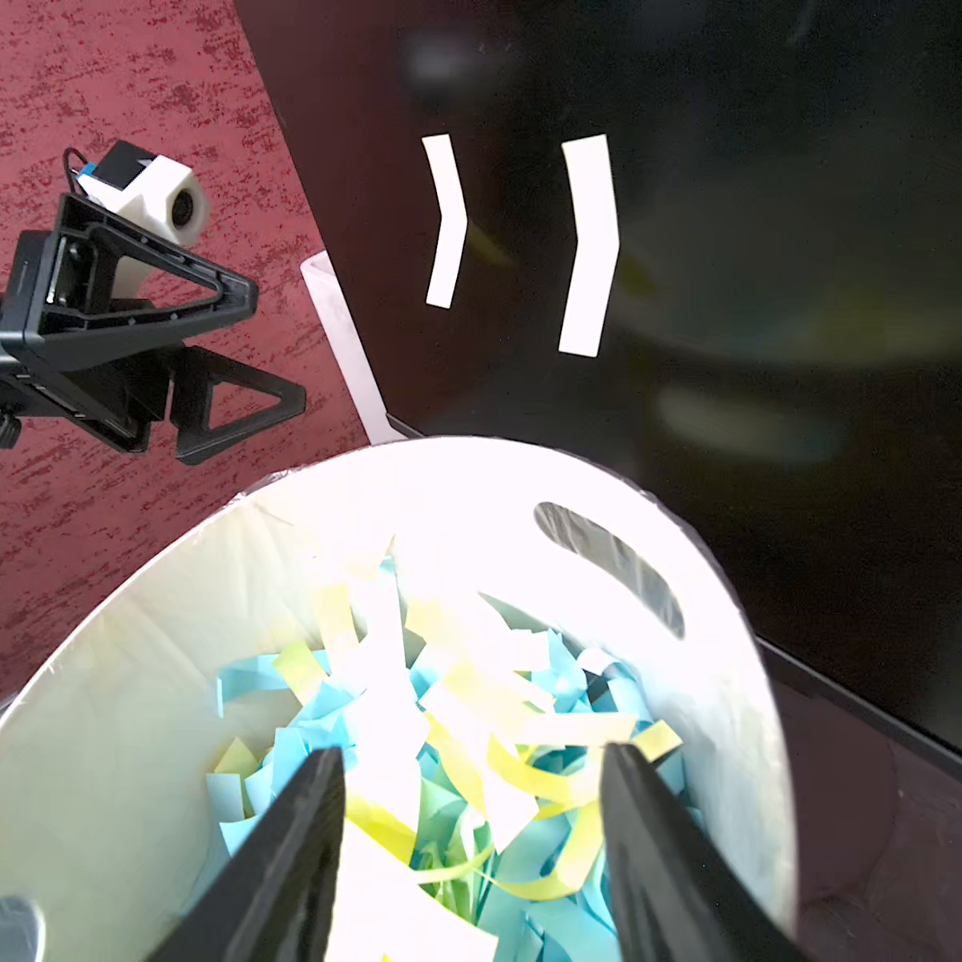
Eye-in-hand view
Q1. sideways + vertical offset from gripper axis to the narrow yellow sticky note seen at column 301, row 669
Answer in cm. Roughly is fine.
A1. Left 10 centimetres, down 14 centimetres.

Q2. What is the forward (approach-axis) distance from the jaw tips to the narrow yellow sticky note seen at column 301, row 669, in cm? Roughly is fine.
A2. 17 centimetres.

